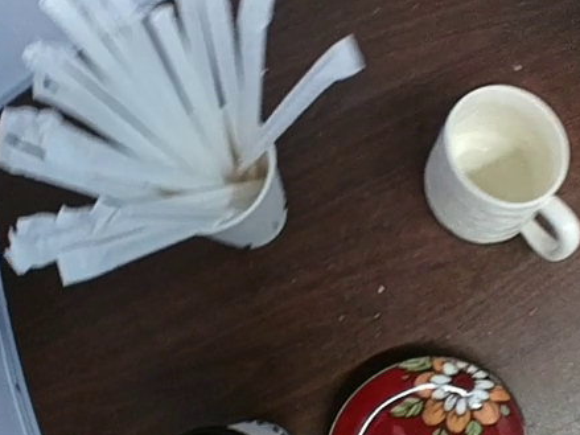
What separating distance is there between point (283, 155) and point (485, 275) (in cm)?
20.3

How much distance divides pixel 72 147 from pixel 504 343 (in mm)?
329

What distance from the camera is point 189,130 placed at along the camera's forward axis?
27.0 cm

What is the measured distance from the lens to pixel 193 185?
0.269m

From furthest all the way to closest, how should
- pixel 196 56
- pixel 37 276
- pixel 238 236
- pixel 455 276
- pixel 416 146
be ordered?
pixel 37 276 > pixel 416 146 > pixel 455 276 > pixel 238 236 > pixel 196 56

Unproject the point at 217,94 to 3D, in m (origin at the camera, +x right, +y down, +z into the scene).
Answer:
(-0.043, -0.075, 0.261)

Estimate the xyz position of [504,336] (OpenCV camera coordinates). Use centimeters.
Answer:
(17.2, 9.2, 31.9)

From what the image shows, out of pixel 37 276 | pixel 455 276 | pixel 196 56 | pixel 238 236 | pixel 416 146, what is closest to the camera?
pixel 196 56

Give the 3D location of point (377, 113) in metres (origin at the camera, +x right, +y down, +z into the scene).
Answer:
(0.079, -0.095, 0.392)

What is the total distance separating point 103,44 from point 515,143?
29.9cm

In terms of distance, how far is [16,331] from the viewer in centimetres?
40.7

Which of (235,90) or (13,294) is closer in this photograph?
(235,90)

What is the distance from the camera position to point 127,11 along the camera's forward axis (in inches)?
9.11

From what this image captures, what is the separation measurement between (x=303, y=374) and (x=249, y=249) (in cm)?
11.5

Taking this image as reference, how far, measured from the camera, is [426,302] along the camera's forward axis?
33.9 centimetres

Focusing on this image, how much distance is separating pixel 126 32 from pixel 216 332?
0.812 ft

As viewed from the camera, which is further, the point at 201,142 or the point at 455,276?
the point at 455,276

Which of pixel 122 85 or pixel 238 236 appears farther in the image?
pixel 238 236

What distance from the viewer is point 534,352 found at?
12.21 inches

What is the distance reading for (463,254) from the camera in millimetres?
344

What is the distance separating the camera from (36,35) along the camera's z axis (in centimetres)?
47.3

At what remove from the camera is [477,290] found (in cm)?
33.3
